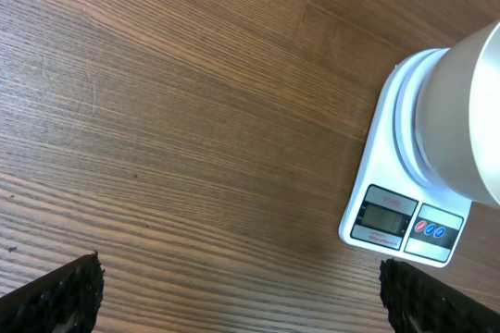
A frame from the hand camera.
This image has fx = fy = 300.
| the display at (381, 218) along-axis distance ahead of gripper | 6.7 in |
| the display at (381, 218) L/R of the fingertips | Right |
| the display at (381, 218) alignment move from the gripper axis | 5.1 in right and 4.0 in down |
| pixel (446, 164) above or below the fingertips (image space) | Above |
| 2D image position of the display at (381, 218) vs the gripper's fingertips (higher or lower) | Higher |
